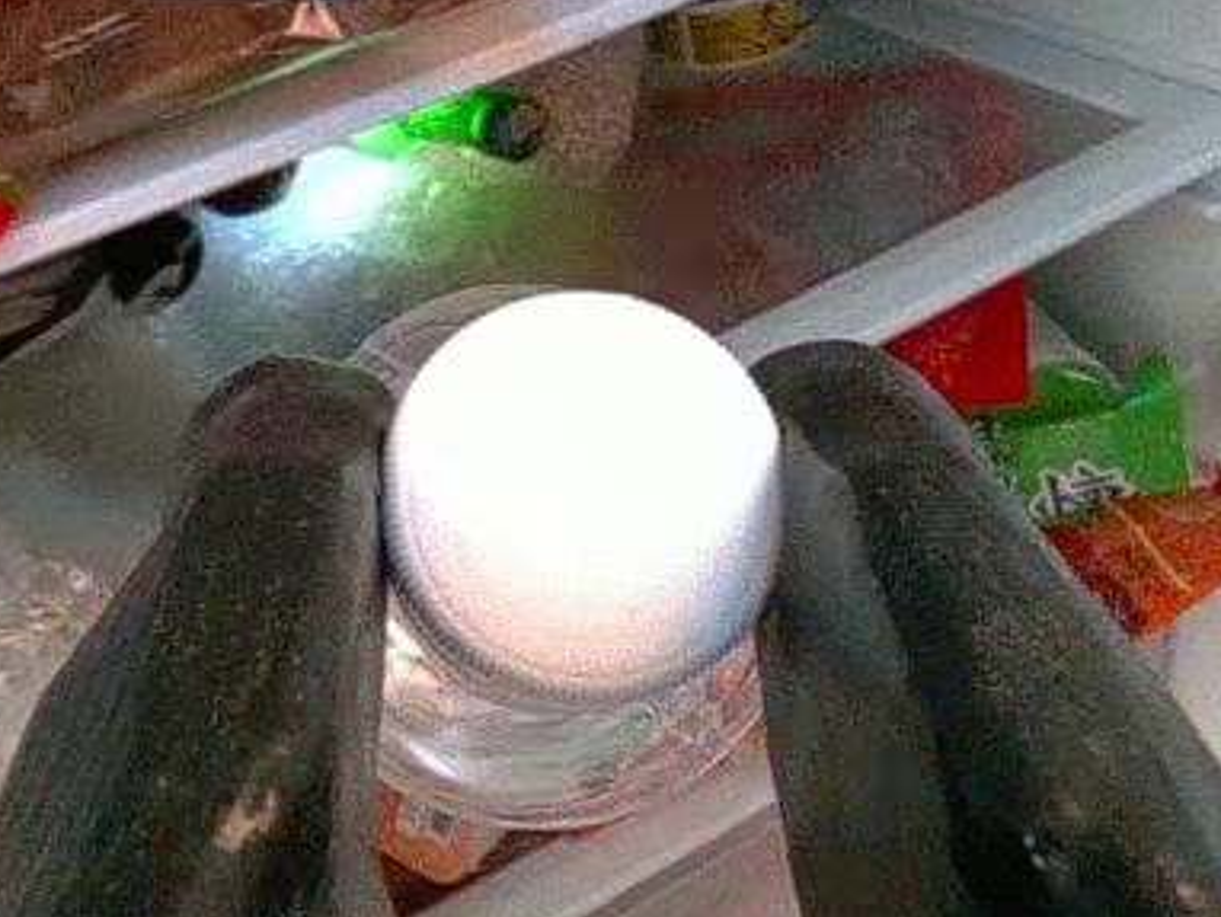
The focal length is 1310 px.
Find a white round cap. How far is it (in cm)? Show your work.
Pixel: (583, 452)
Opposite edges: (581, 295), (581, 701)
Size in the image = 701 - 295 = 406 px
True size ≈ 2.7 cm
Distance = focal length × true size / size in the image = 1310 × 2.7 / 406 = 8.7 cm
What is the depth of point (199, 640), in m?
0.064
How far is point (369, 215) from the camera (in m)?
0.608
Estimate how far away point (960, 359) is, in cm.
51.4
